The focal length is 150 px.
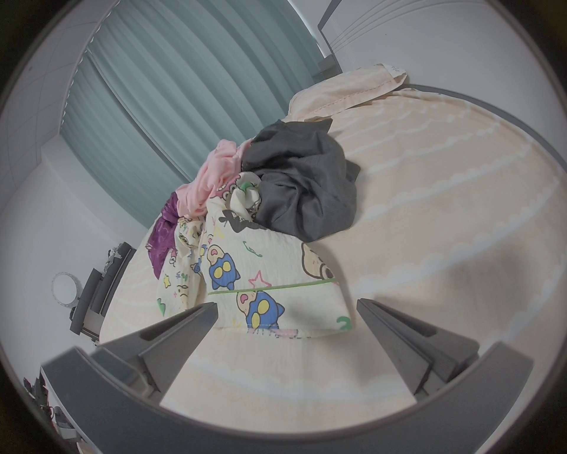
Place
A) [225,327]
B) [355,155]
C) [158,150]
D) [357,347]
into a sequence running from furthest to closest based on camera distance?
[158,150] → [355,155] → [225,327] → [357,347]

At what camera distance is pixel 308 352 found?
10.0 centimetres

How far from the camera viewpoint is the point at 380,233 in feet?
0.442

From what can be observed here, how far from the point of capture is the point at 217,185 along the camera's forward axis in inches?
7.66

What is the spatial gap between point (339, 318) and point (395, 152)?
0.243 metres

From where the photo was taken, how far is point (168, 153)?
1.291 metres

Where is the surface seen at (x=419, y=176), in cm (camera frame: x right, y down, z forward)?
(16.8, -6.2, 14.4)

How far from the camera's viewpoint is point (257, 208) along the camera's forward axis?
189 mm

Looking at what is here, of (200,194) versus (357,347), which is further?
(200,194)

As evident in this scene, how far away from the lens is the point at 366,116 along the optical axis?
30.7 cm

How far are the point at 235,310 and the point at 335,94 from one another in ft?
1.973

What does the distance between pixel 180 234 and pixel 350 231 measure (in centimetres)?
25.2

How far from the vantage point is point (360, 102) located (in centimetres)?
36.8

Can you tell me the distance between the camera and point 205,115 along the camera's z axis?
3.530 feet

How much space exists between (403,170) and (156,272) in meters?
0.450

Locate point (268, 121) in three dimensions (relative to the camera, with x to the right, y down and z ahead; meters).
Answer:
(-0.121, -0.894, 1.142)

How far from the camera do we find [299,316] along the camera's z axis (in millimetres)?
122

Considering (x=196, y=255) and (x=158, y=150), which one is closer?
(x=196, y=255)

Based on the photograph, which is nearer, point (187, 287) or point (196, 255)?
point (187, 287)

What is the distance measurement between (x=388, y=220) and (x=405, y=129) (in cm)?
22.3

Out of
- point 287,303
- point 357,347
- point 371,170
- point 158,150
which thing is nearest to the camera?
point 357,347

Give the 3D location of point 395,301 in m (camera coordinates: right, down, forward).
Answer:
(0.086, 0.056, 0.093)

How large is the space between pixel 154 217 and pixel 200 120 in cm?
174.6
